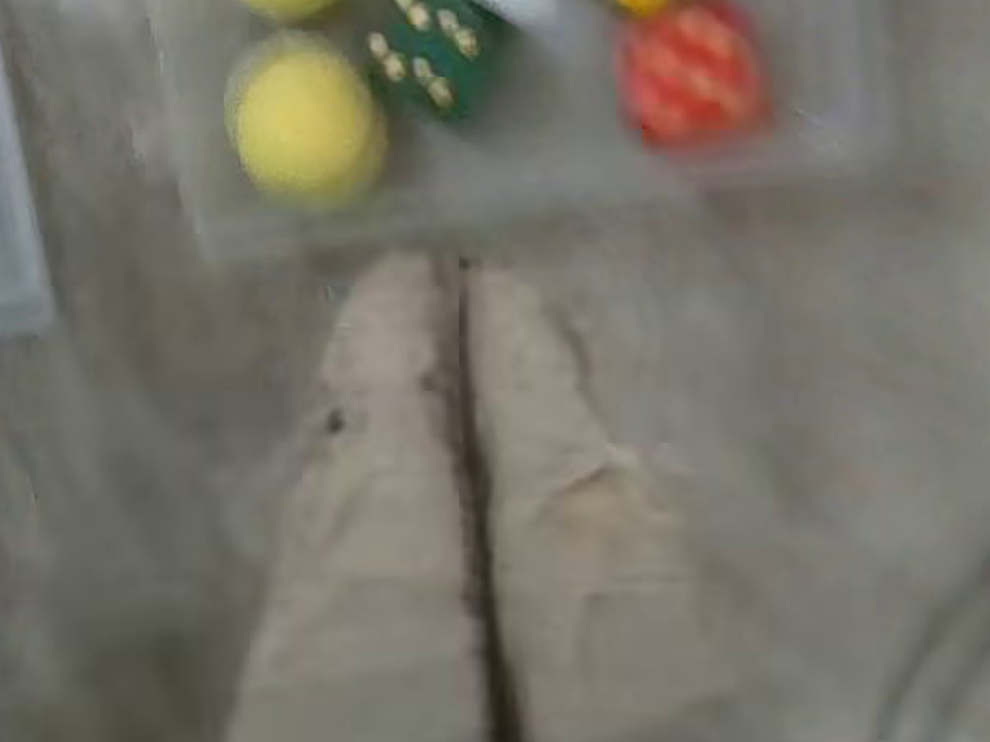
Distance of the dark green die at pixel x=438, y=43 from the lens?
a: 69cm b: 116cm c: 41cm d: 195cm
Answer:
c
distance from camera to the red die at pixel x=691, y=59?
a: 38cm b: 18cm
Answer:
a
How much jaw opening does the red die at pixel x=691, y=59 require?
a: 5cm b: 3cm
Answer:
a
